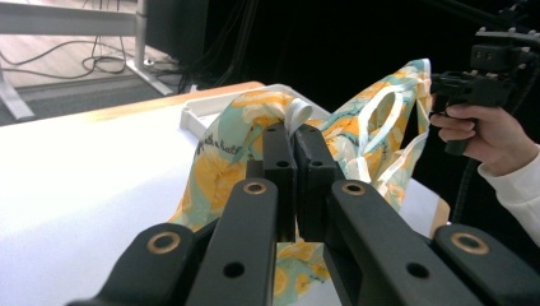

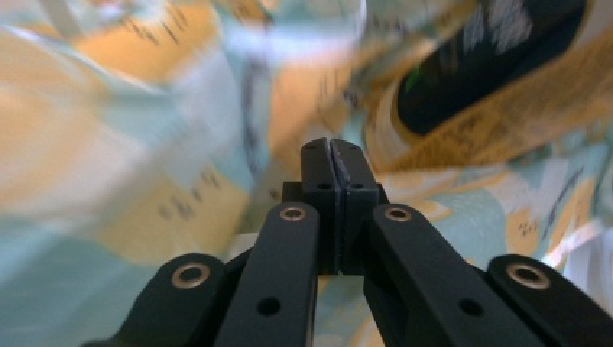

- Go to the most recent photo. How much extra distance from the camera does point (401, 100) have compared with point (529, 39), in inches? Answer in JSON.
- {"answer_in": 1.9}
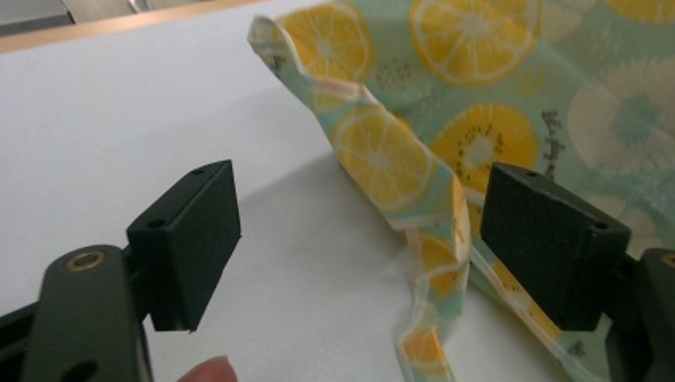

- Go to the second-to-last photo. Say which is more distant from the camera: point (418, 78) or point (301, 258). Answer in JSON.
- {"answer": "point (418, 78)"}
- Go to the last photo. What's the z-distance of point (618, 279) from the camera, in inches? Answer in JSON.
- {"answer_in": 2.8}
